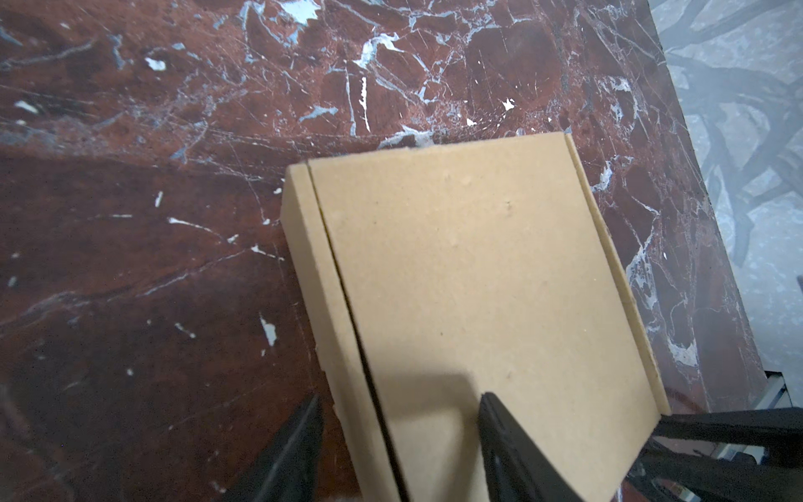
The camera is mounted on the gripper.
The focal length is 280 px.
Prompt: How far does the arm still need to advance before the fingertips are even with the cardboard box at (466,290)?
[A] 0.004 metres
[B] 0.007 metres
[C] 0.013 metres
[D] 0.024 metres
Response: D

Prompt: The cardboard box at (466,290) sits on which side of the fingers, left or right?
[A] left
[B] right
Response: B

